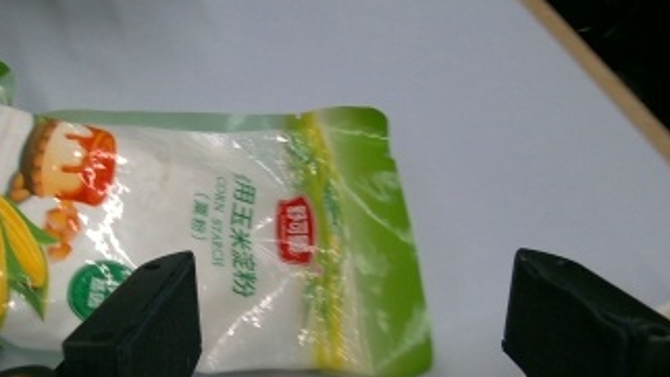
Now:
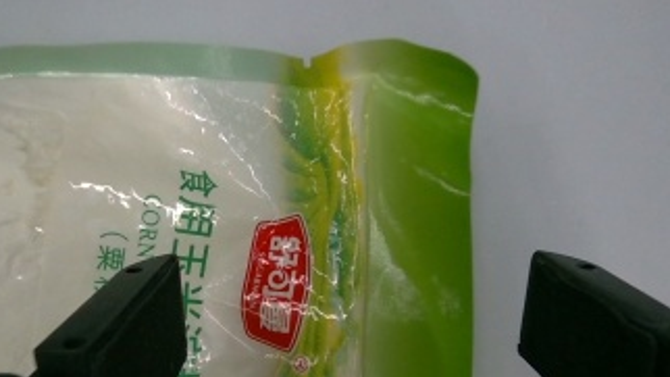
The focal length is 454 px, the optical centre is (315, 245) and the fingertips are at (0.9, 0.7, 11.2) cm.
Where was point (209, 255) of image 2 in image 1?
[253, 213]
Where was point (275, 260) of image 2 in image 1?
[292, 217]
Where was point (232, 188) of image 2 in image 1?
[261, 181]
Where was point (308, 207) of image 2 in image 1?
[307, 191]
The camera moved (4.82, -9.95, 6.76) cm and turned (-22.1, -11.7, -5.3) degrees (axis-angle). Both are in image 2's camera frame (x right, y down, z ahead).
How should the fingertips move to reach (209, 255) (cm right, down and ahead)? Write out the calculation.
Same point in image 1: (253, 213)
Lens distortion: small
Corrected for the turn = (253, 213) rotated by (22.1, 11.7, 5.3) degrees = (358, 21)
Disparity in y = 21 − 255 = -234 px
Pixels from centre = 21 − 245 = -224 px
Depth = (focal length × move down − pixels from centre × move ahead) ÷ disparity = (454 × (-9.95) − (-224) × 6.76) ÷ (-234) = (-4517.3 − (-1514.24)) ÷ (-234) = -3003.06 ÷ (-234) = 12.8 cm
Right of the camera = (x − centre x) × depth ÷ focal length = (209 − 315) × 12.8 ÷ 454 = -3.0 cm
Down from the camera = (y − centre y) × depth ÷ focal length = (255 − 245) × 12.8 ÷ 454 = 0.3 cm
From the fingertips = (right, down, depth) − fingertips = (-3.0, 0.3, 12.8) − (0.9, 0.7, 11.2) = (-3.9, -0.4, 1.6) cm
Between the fingers? no
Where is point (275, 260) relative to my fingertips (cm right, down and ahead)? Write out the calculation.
Same point in image 1: (292, 217)
Lens distortion: small
Corrected for the turn = (292, 217) rotated by (22.1, 11.7, 5.3) degrees = (401, 28)
Disparity in y = 28 − 260 = -232 px
Pixels from centre = 28 − 245 = -217 px
Depth = (focal length × move down − pixels from centre × move ahead) ÷ disparity = (454 × (-9.95) − (-217) × 6.76) ÷ (-232) = (-4517.3 − (-1466.92)) ÷ (-232) = -3050.38 ÷ (-232) = 13.1 cm
Right of the camera = (x − centre x) × depth ÷ focal length = (275 − 315) × 13.1 ÷ 454 = -1.2 cm
Down from the camera = (y − centre y) × depth ÷ focal length = (260 − 245) × 13.1 ÷ 454 = 0.4 cm
From the fingertips = (right, down, depth) − fingertips = (-1.2, 0.4, 13.1) − (0.9, 0.7, 11.2) = (-2.1, -0.3, 1.9) cm
Between the fingers? no
